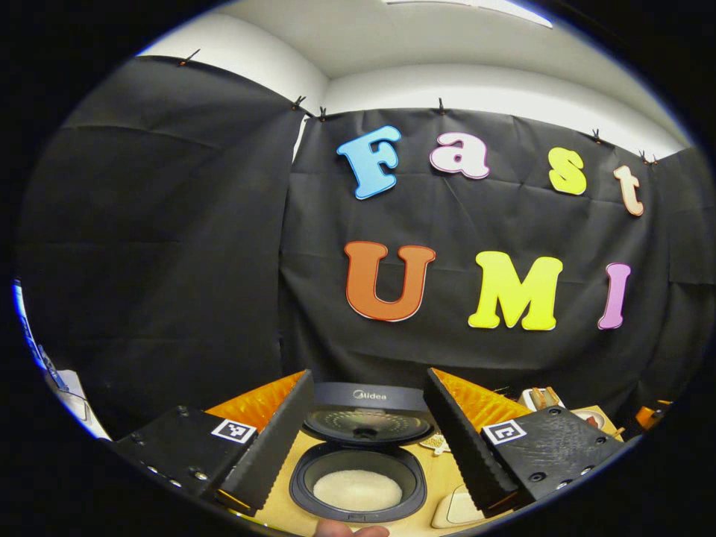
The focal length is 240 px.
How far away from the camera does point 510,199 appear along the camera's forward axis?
681 mm

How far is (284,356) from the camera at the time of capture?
88.7cm

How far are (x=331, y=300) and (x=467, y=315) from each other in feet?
1.54

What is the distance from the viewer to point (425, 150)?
0.78 metres

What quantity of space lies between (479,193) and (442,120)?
408 millimetres

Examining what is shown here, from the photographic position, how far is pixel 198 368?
1.912ft

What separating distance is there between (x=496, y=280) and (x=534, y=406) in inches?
18.95

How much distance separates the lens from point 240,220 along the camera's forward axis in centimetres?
71.8

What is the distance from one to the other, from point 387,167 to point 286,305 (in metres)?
0.71

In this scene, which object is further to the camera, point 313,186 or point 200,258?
point 313,186

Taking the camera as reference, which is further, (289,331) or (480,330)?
(289,331)

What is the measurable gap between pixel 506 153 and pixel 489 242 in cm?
42.4

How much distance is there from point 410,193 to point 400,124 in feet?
1.25

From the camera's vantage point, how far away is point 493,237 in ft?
2.33

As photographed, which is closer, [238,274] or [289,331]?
[238,274]

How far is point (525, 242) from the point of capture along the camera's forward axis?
66.8 centimetres

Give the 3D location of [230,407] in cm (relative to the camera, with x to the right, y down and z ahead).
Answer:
(-6.4, 7.5, 8.4)

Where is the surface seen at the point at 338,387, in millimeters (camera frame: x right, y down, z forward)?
(-24, 152, 238)

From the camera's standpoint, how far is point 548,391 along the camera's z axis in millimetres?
408

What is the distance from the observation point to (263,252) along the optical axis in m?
0.81

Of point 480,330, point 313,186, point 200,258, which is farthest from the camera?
point 313,186

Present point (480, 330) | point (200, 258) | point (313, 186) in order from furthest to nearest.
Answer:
point (313, 186) → point (480, 330) → point (200, 258)

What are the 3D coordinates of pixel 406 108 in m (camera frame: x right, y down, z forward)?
(0.192, -0.794, 0.800)
